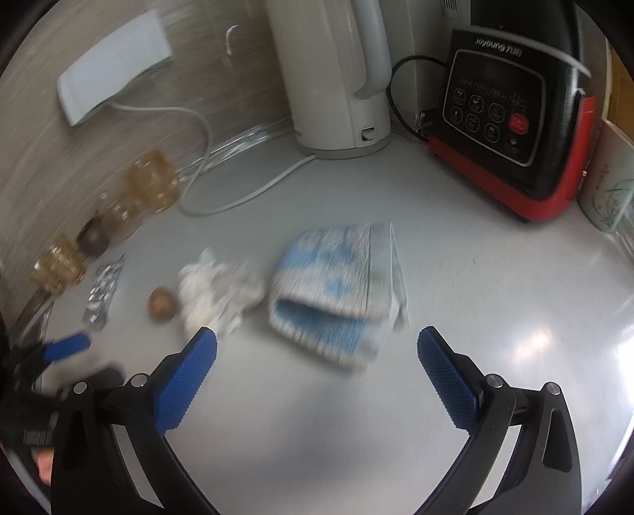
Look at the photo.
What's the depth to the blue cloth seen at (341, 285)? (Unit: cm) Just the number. 16.3
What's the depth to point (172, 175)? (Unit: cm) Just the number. 33.3
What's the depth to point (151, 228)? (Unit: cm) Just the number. 32.5
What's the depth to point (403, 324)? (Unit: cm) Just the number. 16.5
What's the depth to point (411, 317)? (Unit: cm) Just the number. 16.7
